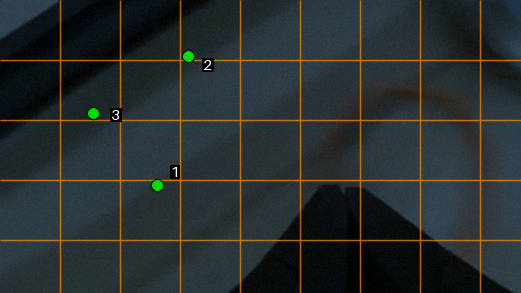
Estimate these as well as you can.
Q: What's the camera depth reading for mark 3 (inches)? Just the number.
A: 7.1
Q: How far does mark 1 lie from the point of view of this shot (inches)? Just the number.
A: 7.0
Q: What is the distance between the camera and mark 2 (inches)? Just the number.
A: 7.1
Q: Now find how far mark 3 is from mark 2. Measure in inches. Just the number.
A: 1.4
